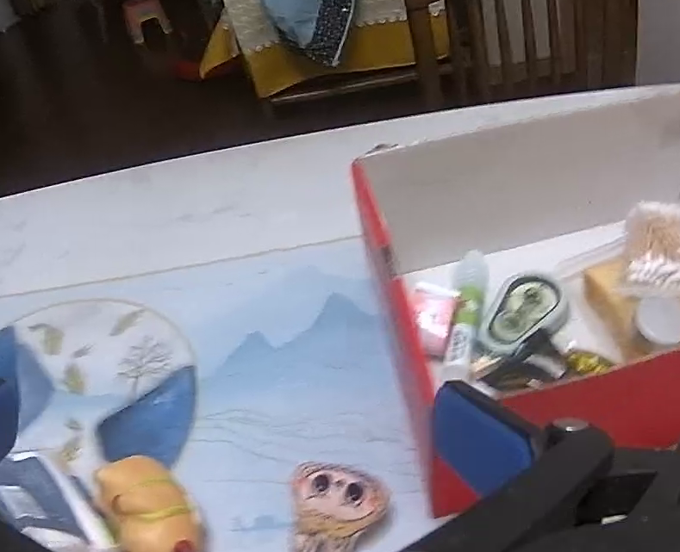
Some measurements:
1. Is the gap between the camera and the flat packet @ (40, 497) smaller than 500 mm? True or false?
true
2. How far off is the pig @ (152, 510) from whoever took this picture? Use a full sentence.
The pig @ (152, 510) is at a depth of 321 mm.
3. Depth to the point at (341, 416), please. Use a full sentence.
The depth of the point at (341, 416) is 409 mm.
4. which of the point at (539, 232) and the point at (227, 183) does the camera see from farther away
Use a full sentence.
Between the point at (539, 232) and the point at (227, 183), the object deeper in the scene is the point at (227, 183).
